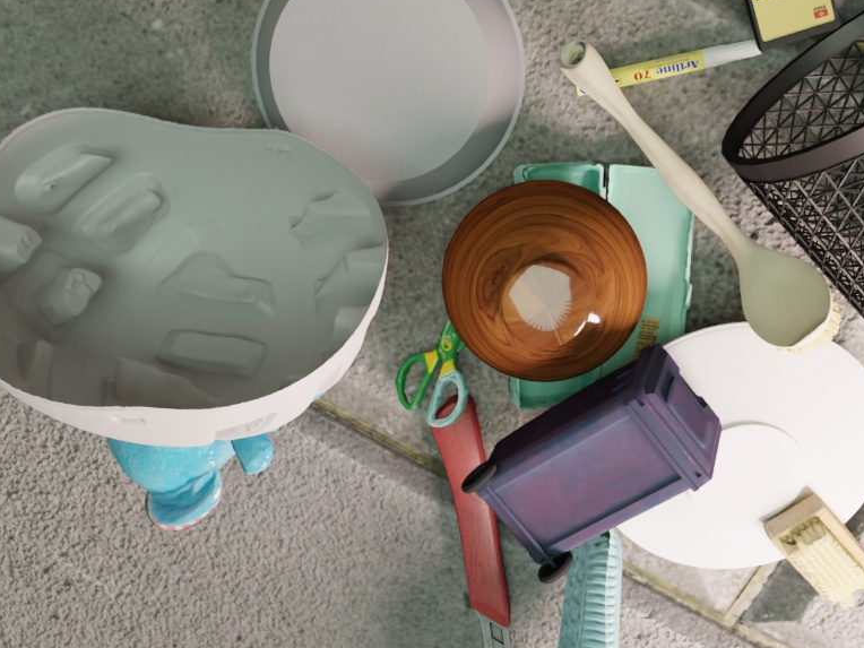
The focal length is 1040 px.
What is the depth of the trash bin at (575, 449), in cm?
72.8
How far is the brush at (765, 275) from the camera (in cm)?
71.2
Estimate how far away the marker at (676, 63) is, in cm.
74.1
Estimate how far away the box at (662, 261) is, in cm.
77.3
